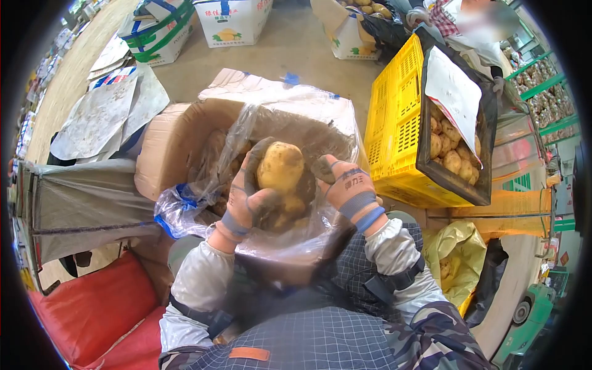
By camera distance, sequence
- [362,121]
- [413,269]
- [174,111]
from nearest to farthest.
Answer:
[413,269] → [174,111] → [362,121]

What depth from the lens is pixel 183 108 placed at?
0.418 m

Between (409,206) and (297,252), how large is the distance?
0.691 meters

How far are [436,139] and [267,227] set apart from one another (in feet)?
2.036

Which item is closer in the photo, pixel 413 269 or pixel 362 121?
pixel 413 269

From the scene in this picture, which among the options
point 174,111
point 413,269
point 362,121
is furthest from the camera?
point 362,121

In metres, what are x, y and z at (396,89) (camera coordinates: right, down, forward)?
(0.396, -0.407, 0.629)

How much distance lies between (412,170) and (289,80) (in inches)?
17.24

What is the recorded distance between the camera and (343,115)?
0.484 metres

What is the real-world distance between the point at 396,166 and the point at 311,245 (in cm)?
35.0

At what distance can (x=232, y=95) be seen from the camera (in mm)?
453

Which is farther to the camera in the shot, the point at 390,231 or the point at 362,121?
the point at 362,121

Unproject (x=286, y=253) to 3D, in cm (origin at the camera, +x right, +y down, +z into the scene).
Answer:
(-3.2, 15.1, 42.6)

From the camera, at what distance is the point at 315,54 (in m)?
0.887

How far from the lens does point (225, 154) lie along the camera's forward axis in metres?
0.535

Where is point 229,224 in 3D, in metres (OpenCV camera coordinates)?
(-0.109, 0.056, 0.280)

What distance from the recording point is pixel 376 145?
28.61 inches

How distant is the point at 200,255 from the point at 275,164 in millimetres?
196

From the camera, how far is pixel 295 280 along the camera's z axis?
45.4 centimetres

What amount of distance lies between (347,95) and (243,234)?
2.878 ft

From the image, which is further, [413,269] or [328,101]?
[328,101]

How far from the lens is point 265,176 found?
0.288 m

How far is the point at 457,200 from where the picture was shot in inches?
21.98
